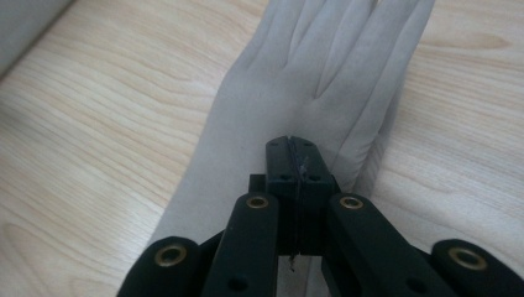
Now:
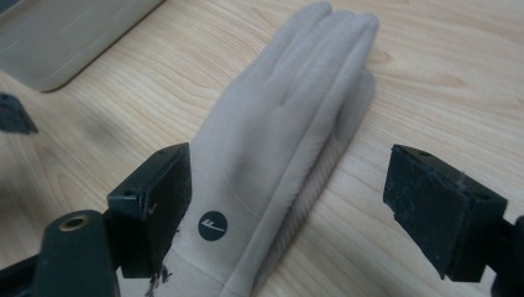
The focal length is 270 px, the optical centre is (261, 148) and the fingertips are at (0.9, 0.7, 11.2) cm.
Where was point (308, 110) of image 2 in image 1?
[356, 104]
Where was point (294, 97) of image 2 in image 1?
[333, 86]
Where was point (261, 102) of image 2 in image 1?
[284, 95]
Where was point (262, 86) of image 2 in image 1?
[281, 73]
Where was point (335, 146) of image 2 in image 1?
[379, 142]
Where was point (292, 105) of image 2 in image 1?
[332, 98]
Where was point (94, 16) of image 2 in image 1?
out of view
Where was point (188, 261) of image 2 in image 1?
out of view
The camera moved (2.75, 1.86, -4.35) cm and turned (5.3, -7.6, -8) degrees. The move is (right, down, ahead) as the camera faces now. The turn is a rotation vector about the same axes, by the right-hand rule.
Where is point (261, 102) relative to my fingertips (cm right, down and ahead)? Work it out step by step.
Same point in image 1: (284, 95)
Lens distortion: small
Corrected for the turn = (284, 95) rotated by (-5.3, 7.6, 8) degrees = (326, 126)
Disparity in x = 326 − 261 = 65 px
Pixels from centre = 326 − 261 = 65 px
Depth = (focal length × move right − pixels from centre × move ahead) ÷ disparity = (270 × 2.75 − 65 × (-4.35)) ÷ 65 = (742.5 − (-282.75)) ÷ 65 = 1025.25 ÷ 65 = 15.8 cm
Right of the camera = (x − centre x) × depth ÷ focal length = (261 − 261) × 15.8 ÷ 270 = 0.0 cm
Down from the camera = (y − centre y) × depth ÷ focal length = (102 − 148) × 15.8 ÷ 270 = -2.7 cm
Offset = (right, down, depth) − fingertips = (0.0, -2.7, 15.8) − (0.9, 0.7, 11.2) = (-0.9, -3.4, 4.6) cm
Between the fingers? no
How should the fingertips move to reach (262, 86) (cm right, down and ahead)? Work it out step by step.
Same point in image 1: (281, 73)
Lens distortion: small
Corrected for the turn = (281, 73) rotated by (-5.3, 7.6, 8) degrees = (325, 104)
Disparity in x = 325 − 262 = 63 px
Pixels from centre = 325 − 261 = 64 px
Depth = (focal length × move right − pixels from centre × move ahead) ÷ disparity = (270 × 2.75 − 64 × (-4.35)) ÷ 63 = (742.5 − (-278.4)) ÷ 63 = 1020.9 ÷ 63 = 16.2 cm
Right of the camera = (x − centre x) × depth ÷ focal length = (262 − 261) × 16.2 ÷ 270 = 0.1 cm
Down from the camera = (y − centre y) × depth ÷ focal length = (86 − 148) × 16.2 ÷ 270 = -3.7 cm
Offset = (right, down, depth) − fingertips = (0.1, -3.7, 16.2) − (0.9, 0.7, 11.2) = (-0.8, -4.4, 5.0) cm
Between the fingers? no
